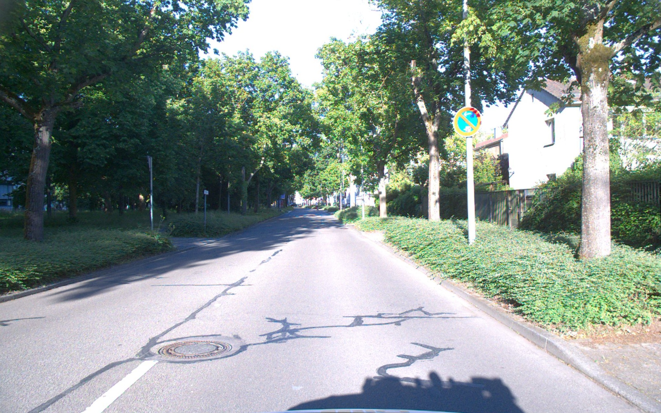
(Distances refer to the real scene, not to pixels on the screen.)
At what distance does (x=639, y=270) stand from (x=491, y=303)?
2147mm

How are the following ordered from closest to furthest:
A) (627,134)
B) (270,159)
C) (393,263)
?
1. (393,263)
2. (627,134)
3. (270,159)

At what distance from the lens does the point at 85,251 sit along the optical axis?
13.9 m

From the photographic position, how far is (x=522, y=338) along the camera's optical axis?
644 centimetres

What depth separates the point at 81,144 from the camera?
28.7 m

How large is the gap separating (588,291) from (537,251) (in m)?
2.28

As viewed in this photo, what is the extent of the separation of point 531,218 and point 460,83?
6327 mm

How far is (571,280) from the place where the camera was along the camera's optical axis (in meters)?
6.70

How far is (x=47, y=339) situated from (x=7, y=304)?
4203 millimetres

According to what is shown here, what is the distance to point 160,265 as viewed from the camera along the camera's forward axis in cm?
1526

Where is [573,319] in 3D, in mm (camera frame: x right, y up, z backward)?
(2734, -1278, -6404)

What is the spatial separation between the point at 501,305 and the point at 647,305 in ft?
6.57

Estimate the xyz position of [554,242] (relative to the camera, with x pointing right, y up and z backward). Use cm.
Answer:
(365, -62, -928)

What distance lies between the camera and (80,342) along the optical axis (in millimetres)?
6587

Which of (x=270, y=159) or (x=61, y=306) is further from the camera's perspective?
(x=270, y=159)

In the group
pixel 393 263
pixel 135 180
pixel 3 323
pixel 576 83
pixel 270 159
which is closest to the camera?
pixel 3 323

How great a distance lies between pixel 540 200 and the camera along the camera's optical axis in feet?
65.6

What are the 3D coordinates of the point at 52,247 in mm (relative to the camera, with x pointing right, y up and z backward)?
(-6814, -1021, -13364)

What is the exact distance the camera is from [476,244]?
34.5 ft

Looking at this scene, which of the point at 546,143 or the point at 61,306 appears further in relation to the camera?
the point at 546,143

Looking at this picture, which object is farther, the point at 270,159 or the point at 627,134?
the point at 270,159

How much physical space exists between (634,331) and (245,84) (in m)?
50.5

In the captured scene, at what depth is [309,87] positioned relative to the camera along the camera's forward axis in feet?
173
